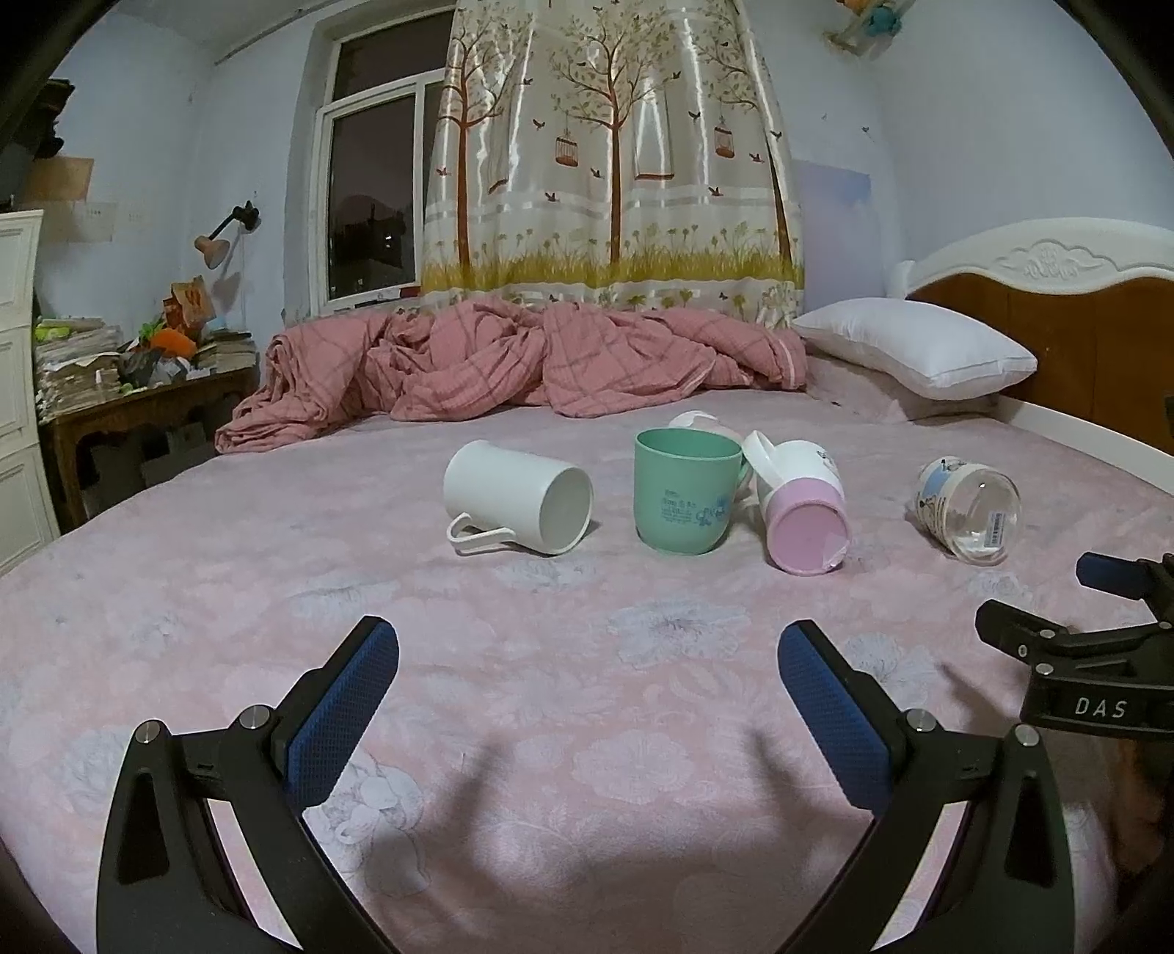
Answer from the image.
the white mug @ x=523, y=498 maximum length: 12.9 centimeters.
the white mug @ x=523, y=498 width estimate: 7.5 centimeters.
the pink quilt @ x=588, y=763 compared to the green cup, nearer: The pink quilt.
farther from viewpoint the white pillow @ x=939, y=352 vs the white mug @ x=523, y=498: The white pillow.
